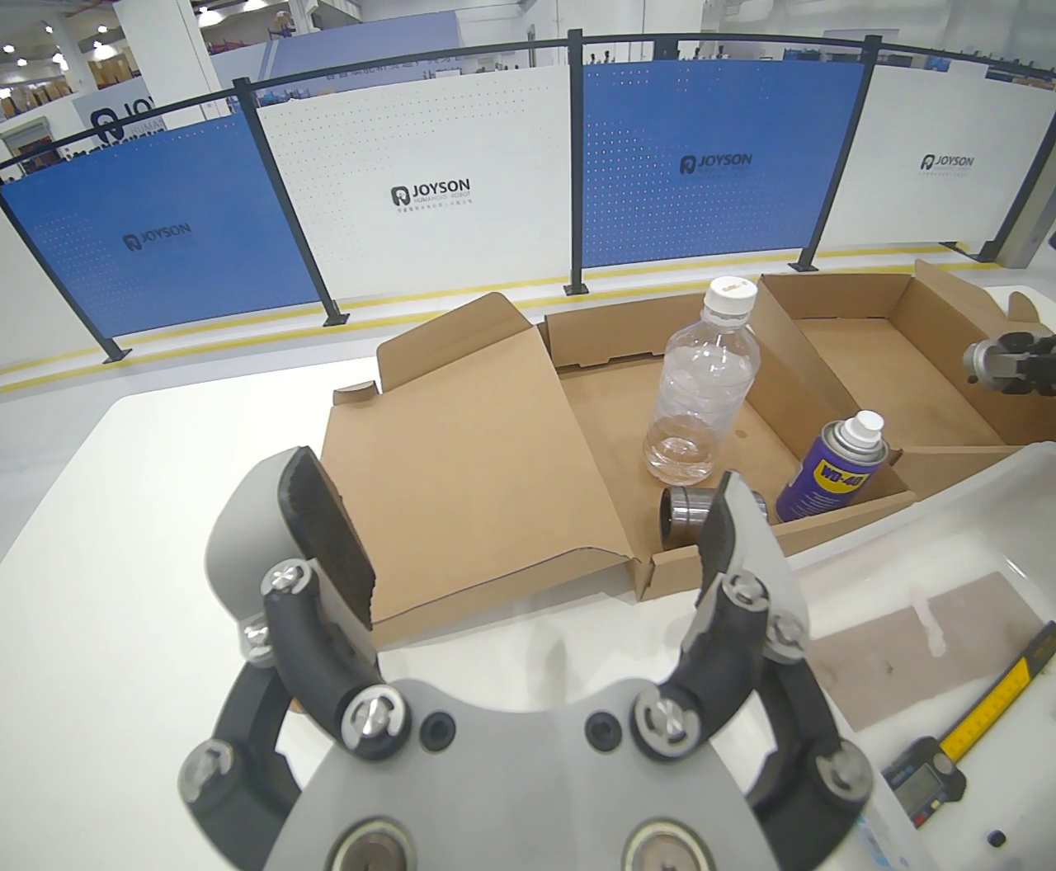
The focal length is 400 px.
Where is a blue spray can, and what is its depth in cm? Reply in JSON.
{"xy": [848, 449], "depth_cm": 26.3}
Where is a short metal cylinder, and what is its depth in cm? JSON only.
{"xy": [683, 506], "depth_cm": 29.7}
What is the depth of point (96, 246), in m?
1.889
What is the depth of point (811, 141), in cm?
184.2
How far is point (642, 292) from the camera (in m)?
2.213
